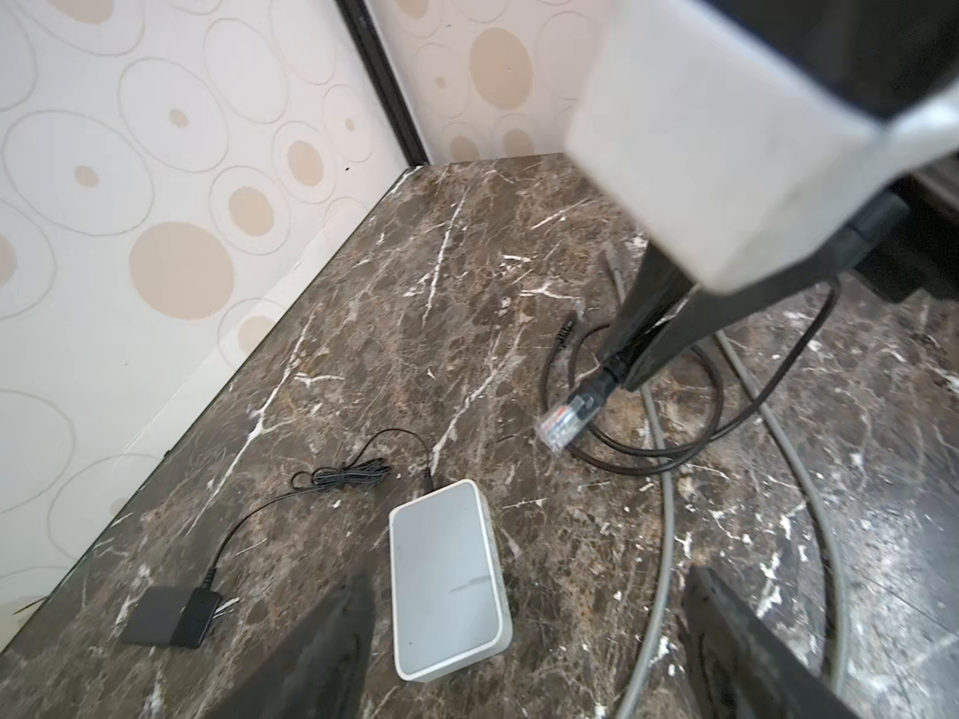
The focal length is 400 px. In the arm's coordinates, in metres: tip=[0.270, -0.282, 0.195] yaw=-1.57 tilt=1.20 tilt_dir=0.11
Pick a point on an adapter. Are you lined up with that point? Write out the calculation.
Adapter: at (168, 616)
Where the gripper would land if it went straight down: (612, 677)
Offset right in the picture ≈ -0.314 m
Offset up in the picture ≈ 0.041 m
Picture right, in the arm's axes = (cos(yaw), sin(yaw)) = (cos(-1.57), sin(-1.57)) = (0.001, -1.000)
Picture up, in the arm's axes = (-sin(yaw), cos(yaw)) = (1.000, 0.001)
Move = offset right × picture right + offset up × picture up = -0.314 × (0.001, -1.000) + 0.041 × (1.000, 0.001) = (0.041, 0.314) m
Goal = tip + move = (0.270, -0.282) + (0.041, 0.314) = (0.311, 0.032) m
Length of the move = √(0.041² + 0.314²) = 0.317 m
Lined up (within 0.02 m)? 0.317 ≥ 0.02, so no
